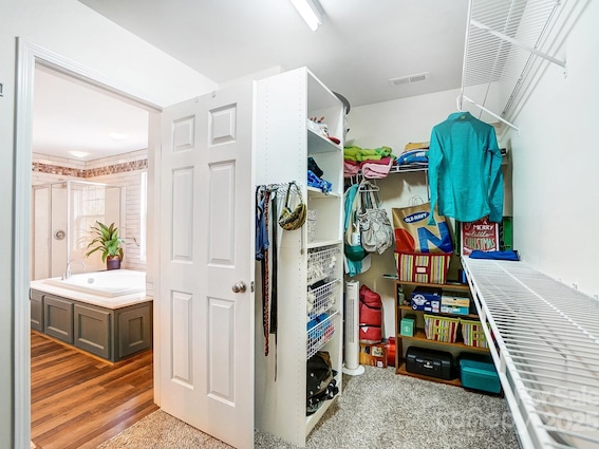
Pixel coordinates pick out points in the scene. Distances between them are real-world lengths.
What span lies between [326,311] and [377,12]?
191cm

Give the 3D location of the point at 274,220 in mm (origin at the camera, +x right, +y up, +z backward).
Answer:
(-152, 25, -1728)

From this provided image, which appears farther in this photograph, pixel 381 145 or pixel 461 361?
pixel 381 145

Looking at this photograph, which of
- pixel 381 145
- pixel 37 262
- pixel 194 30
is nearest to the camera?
pixel 194 30

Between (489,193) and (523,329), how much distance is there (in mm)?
1846

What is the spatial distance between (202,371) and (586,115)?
7.00 feet

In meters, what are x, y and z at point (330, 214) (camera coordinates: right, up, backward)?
(0.23, 0.07, -2.29)

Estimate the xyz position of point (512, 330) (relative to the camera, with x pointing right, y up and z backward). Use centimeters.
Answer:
(50, -25, -72)

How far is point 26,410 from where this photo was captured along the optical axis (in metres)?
1.35

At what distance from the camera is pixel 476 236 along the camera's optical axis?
2411mm

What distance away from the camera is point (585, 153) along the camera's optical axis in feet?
3.48

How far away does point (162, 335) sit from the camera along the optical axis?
6.55ft

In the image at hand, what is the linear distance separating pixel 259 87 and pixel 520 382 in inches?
75.5

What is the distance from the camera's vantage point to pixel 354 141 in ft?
10.4

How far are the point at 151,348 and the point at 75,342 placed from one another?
2.57ft

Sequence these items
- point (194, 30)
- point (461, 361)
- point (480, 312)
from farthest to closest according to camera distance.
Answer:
point (461, 361) > point (194, 30) > point (480, 312)

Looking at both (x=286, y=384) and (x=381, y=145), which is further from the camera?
(x=381, y=145)

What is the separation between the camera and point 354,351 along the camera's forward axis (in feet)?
8.50

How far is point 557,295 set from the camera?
42.2 inches

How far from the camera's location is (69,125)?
3.45 metres

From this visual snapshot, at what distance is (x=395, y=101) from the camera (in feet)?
9.73

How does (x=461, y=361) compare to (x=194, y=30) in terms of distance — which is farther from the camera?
(x=461, y=361)

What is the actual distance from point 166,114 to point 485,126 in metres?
2.32
